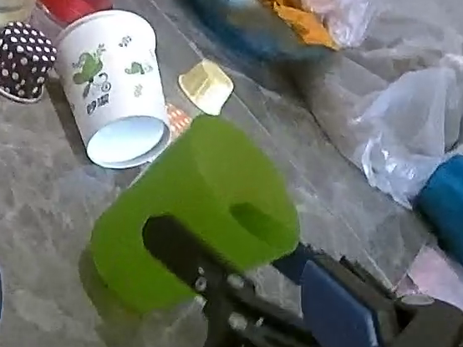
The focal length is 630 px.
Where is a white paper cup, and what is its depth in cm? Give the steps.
Position in the image: (107, 50)
Endpoints: (99, 11), (123, 168)
Apparent size = √((123 − 99)² + (168 − 11)²) = 159 px
Physical size ≈ 9.8 cm
Depth = focal length × physical size / apparent size = 630 × 9.8 / 159 = 38.8 cm
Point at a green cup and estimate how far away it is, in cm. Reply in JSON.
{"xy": [214, 179], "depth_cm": 25.5}
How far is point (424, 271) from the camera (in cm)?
72.1
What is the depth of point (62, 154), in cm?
36.4
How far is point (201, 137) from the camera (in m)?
0.269
